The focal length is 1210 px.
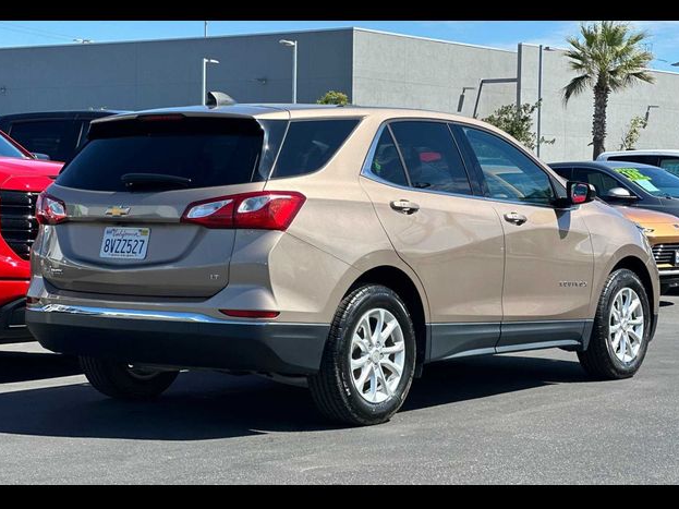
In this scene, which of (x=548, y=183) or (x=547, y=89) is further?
(x=547, y=89)

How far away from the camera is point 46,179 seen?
26.7 ft

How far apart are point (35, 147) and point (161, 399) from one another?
208 inches

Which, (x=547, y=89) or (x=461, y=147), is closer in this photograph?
(x=461, y=147)

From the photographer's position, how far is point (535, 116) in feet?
178

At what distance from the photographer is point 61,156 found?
11.8 metres

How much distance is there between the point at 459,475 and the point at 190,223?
1883mm

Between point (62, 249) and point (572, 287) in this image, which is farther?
point (572, 287)

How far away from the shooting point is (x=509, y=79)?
52.5m

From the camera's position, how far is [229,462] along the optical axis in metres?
5.66

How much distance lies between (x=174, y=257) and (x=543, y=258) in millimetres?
2633

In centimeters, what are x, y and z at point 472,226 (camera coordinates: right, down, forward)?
(79, -17, 713)

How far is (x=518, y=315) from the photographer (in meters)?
7.50

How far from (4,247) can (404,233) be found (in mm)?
2787

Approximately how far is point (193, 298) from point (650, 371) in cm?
404

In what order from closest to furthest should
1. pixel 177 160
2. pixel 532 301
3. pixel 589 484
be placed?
pixel 589 484 → pixel 177 160 → pixel 532 301

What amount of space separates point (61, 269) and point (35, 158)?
315 centimetres

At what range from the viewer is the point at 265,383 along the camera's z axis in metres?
8.28

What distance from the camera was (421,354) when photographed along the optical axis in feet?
22.7

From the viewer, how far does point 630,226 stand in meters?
8.63

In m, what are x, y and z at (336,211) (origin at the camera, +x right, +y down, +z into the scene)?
(-0.02, -0.22, 6.30)

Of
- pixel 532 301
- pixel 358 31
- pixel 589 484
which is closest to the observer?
pixel 589 484

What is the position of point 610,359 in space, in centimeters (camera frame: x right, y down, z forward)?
(184, 71, 819)
